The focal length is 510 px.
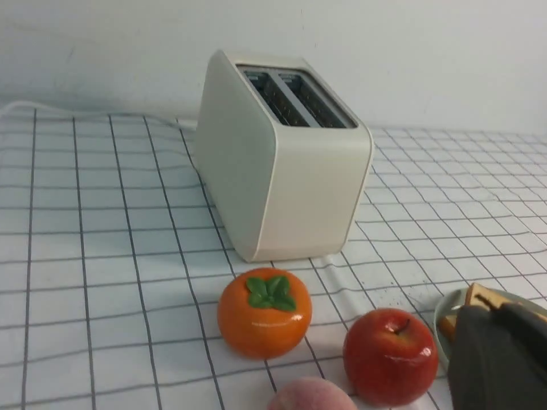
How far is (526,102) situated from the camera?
40.75 inches

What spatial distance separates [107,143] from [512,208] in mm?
650

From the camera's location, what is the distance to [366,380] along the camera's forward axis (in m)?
0.419

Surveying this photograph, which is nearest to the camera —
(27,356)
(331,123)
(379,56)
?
(27,356)

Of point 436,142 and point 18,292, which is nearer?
point 18,292

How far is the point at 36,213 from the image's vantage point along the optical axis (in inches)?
22.30

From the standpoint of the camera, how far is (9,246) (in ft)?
1.701

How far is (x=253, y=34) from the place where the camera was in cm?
77.6

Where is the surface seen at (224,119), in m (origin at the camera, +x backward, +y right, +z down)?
(-0.562, -0.053, -0.093)

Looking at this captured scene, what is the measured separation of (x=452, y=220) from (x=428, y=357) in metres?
0.390

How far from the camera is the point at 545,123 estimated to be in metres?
1.087

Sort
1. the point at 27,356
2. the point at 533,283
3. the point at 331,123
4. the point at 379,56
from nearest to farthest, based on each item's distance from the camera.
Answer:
1. the point at 27,356
2. the point at 331,123
3. the point at 533,283
4. the point at 379,56

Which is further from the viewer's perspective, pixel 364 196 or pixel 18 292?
pixel 364 196

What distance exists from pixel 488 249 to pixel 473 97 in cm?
38.4

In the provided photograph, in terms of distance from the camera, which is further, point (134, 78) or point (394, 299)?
point (134, 78)

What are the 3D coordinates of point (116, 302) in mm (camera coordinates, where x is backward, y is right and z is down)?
(-490, -147, 91)

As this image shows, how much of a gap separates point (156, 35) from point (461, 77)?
1.818 feet

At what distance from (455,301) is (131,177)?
0.424m

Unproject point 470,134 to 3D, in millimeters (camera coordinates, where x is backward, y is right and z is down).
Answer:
(-1092, 421, -151)

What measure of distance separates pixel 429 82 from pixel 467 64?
3.04 inches

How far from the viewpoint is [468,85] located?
96.5 cm

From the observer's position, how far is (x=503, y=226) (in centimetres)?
79.6

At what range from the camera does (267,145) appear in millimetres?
472
